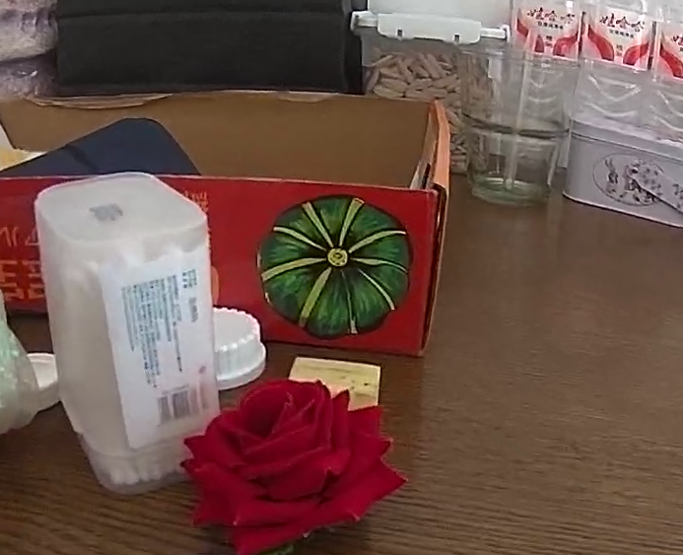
Please verify whether the lens is less than 10 cm from point (171, 434). Answer: No
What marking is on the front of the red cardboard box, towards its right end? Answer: A round green pumpkin-like picture with yellow lines
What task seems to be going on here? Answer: Sorting or picking up tabletop items
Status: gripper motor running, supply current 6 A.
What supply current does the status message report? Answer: The supply current is 6 A.
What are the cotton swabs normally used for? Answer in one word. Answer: Cleaning
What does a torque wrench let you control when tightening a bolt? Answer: How much turning force is applied
Please estimate how far point (629, 202) lies from the tin at (634, 174). Answer: 2.2 cm
